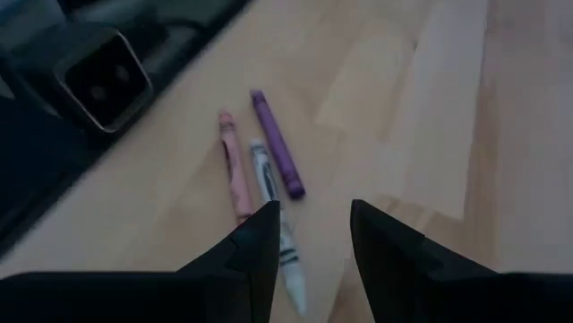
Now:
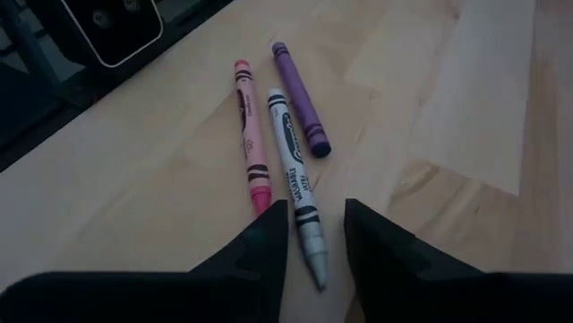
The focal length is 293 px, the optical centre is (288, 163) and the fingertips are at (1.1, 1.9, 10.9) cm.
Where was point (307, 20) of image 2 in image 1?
[280, 62]
